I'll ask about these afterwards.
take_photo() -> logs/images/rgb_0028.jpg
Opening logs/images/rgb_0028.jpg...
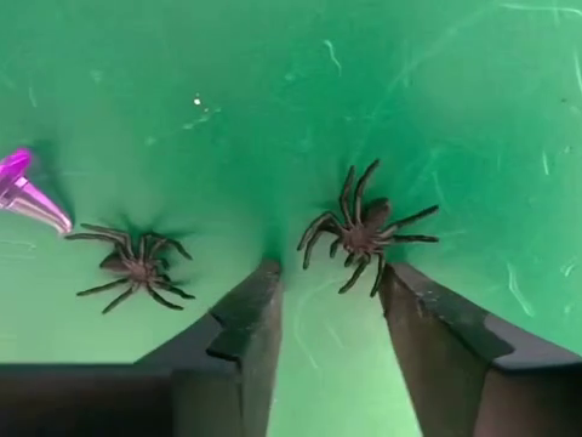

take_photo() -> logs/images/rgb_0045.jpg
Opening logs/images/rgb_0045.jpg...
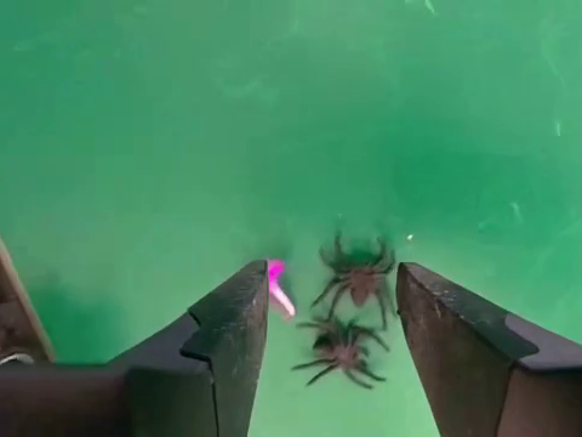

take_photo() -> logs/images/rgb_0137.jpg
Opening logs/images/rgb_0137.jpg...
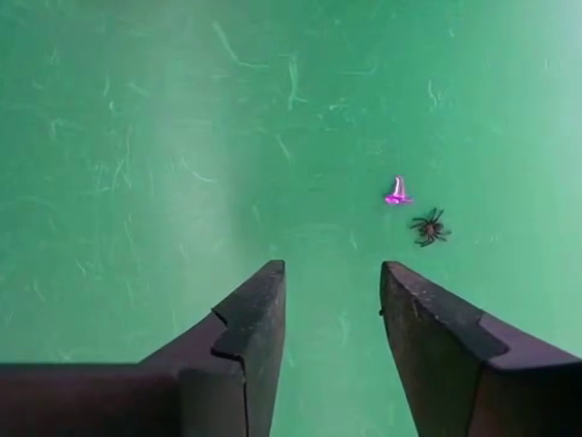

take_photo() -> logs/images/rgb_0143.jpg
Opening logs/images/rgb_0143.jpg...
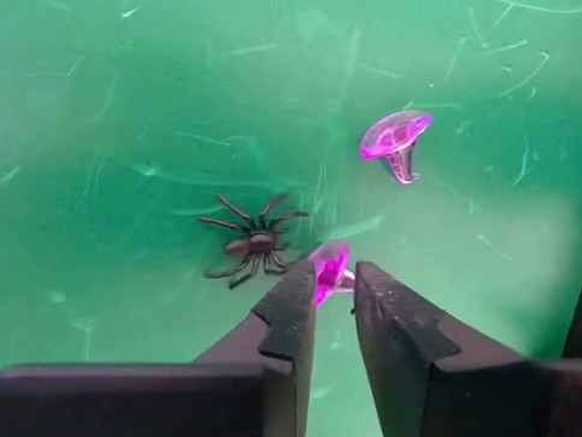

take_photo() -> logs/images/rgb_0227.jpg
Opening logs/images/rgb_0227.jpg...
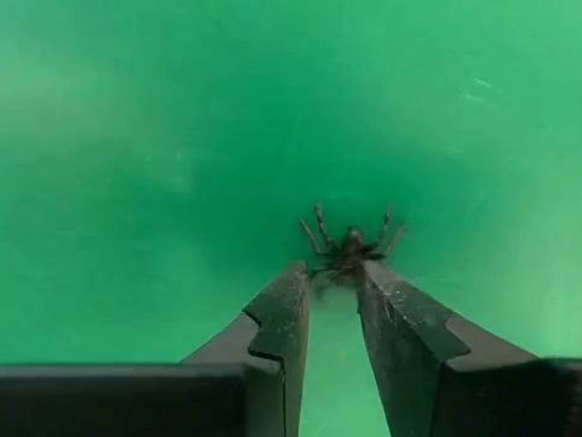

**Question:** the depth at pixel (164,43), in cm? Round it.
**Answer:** 10 centimetres

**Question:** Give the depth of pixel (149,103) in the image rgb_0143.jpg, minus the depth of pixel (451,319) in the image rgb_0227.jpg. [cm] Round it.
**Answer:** 3 centimetres

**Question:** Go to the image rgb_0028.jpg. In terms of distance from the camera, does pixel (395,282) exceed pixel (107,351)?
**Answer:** No

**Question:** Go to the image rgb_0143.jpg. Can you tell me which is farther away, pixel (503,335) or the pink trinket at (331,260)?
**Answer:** Pixel (503,335)

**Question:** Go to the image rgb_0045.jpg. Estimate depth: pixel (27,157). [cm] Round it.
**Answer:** 16 centimetres

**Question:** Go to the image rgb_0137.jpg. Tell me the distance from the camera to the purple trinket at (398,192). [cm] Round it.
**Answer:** 32 centimetres

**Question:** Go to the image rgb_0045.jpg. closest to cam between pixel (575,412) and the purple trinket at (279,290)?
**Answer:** Pixel (575,412)

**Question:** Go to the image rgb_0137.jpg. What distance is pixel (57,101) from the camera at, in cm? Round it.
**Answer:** 30 centimetres

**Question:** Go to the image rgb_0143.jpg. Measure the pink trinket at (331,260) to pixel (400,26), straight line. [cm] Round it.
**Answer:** 7 centimetres

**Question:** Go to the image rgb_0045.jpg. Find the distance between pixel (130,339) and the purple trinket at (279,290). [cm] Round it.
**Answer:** 7 centimetres

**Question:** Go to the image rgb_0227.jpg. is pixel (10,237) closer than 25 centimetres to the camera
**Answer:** Yes

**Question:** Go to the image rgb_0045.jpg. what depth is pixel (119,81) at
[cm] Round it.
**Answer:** 14 centimetres

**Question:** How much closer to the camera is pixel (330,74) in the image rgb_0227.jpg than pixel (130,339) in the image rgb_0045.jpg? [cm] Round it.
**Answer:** 7 centimetres

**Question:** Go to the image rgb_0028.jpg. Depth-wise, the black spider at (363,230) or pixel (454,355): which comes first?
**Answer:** Pixel (454,355)

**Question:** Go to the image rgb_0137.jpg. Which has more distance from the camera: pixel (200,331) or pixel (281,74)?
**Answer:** Pixel (281,74)

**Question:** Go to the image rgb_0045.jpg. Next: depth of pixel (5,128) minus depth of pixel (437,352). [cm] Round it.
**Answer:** 7 centimetres

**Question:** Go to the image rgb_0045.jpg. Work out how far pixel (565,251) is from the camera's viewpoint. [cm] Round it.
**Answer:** 11 centimetres

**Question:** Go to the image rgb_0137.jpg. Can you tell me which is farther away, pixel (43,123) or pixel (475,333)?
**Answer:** Pixel (43,123)

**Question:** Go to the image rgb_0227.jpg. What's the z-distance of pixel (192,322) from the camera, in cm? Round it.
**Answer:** 12 centimetres

